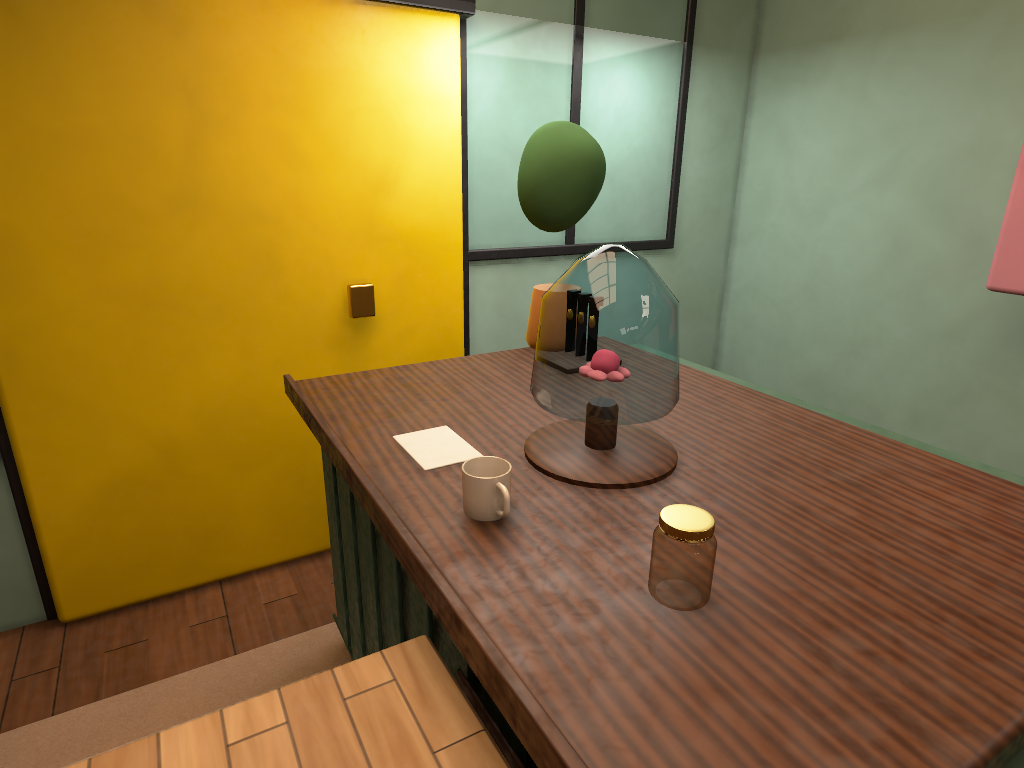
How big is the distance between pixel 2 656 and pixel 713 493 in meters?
2.44

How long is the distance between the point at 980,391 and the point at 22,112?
3544mm

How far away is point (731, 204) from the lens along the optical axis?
3.45 meters

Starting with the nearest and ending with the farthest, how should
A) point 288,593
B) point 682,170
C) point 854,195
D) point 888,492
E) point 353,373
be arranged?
1. point 888,492
2. point 353,373
3. point 288,593
4. point 854,195
5. point 682,170

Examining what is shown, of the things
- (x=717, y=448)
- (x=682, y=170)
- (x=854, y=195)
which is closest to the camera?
(x=717, y=448)

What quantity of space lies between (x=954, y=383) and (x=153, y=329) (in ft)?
10.39

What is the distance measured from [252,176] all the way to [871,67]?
2646 millimetres

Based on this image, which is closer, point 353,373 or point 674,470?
point 674,470

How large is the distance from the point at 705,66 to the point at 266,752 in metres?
3.33

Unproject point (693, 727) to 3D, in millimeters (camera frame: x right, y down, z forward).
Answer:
(206, 390, 702)

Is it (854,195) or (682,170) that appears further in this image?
(682,170)

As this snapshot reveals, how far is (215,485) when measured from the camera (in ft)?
7.83

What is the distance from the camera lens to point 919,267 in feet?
8.81

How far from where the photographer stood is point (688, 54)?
2992 millimetres

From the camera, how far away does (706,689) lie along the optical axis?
0.75m

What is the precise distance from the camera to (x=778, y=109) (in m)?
3.15

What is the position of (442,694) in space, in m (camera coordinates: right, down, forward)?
(-0.104, 0.467, 0.929)

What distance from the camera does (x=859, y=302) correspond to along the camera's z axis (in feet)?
9.64

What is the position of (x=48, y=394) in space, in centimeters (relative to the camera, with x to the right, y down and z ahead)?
(-152.4, 3.5, 203.1)

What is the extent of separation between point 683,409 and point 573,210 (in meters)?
0.78

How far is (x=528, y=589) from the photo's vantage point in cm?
93.1

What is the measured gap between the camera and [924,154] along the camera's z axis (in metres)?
2.60
